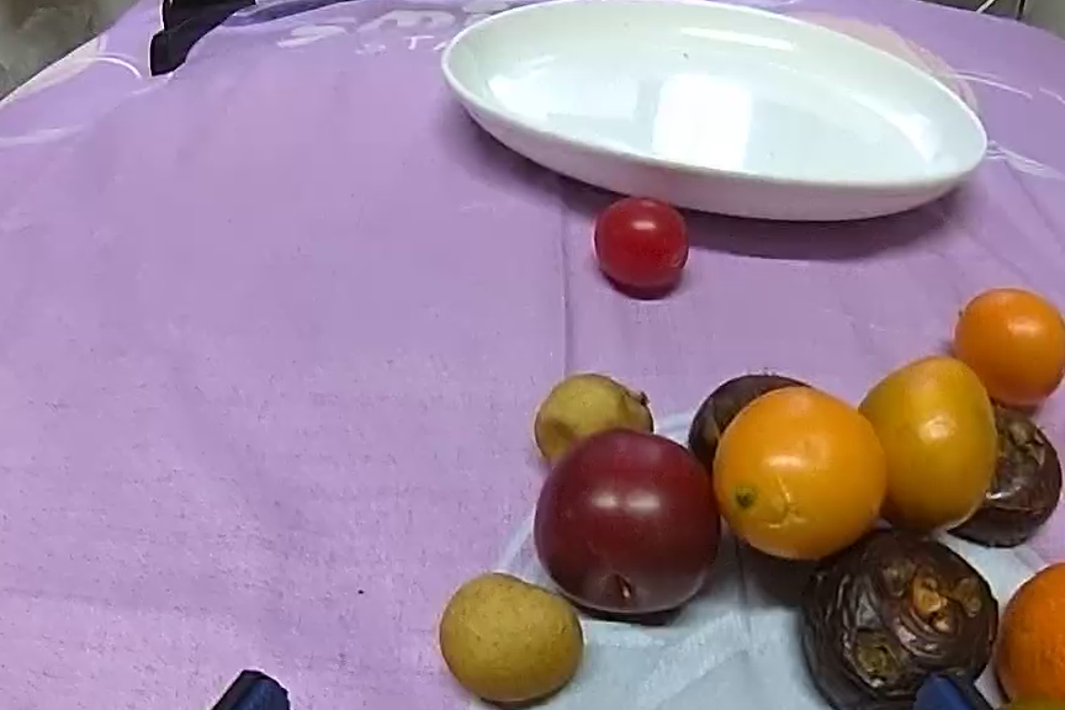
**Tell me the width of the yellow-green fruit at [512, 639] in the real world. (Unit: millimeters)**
28 millimeters, roughly.

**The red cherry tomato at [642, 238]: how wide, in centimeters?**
Looks like 2.9 centimeters.

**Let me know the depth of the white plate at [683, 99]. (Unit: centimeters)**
34.9 centimeters, roughly.

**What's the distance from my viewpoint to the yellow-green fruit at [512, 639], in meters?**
Looks like 0.139 meters.

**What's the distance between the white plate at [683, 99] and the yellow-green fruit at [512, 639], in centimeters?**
About 30.8 centimeters apart.

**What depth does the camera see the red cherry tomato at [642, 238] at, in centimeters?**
Looks like 22.6 centimeters.

